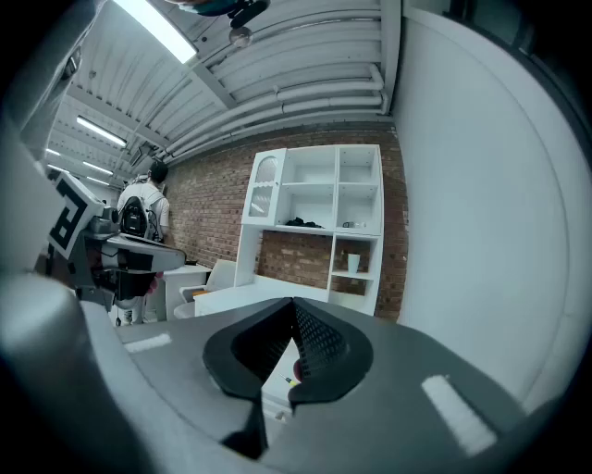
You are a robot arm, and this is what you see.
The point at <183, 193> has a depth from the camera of 207.2 cm.
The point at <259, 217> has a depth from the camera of 105.1 cm.
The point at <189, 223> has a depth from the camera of 186.9 cm.
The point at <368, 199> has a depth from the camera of 105.2 cm.
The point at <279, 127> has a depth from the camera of 157.6 cm.
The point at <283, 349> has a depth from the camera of 9.0 cm.
